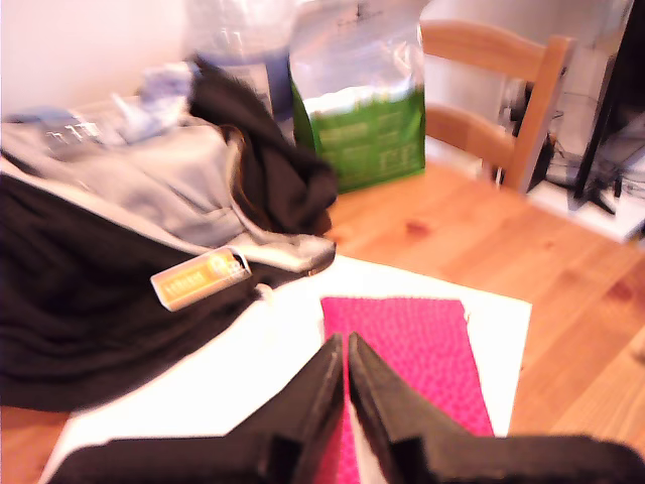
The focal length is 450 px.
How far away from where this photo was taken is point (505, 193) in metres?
0.655

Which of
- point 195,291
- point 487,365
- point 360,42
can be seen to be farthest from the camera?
point 360,42

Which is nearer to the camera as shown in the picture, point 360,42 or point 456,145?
point 360,42

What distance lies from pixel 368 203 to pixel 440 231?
11.8 cm

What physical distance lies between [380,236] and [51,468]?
416mm

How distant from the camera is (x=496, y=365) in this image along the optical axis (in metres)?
0.425

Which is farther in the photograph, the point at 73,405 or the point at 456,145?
the point at 456,145

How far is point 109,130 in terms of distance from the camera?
0.512 meters

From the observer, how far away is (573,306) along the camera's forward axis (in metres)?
0.477

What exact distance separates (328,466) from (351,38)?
0.565 meters

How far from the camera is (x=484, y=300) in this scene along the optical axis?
1.609ft

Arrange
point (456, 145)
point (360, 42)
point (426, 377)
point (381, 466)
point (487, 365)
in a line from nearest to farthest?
1. point (381, 466)
2. point (426, 377)
3. point (487, 365)
4. point (360, 42)
5. point (456, 145)

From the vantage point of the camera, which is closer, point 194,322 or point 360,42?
point 194,322

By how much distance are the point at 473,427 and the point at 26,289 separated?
1.330ft

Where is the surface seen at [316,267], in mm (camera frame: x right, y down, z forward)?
(-15, 24, 538)

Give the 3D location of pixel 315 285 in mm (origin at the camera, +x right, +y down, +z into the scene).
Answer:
(-16, 45, 527)

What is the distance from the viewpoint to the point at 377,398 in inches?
3.58

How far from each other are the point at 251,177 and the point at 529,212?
1.213 feet

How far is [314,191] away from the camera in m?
0.568

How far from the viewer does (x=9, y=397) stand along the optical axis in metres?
0.387

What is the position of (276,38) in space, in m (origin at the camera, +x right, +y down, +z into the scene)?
(-0.073, -0.289, 0.634)

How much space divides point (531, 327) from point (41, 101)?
2.135ft

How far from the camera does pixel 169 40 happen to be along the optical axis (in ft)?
2.175
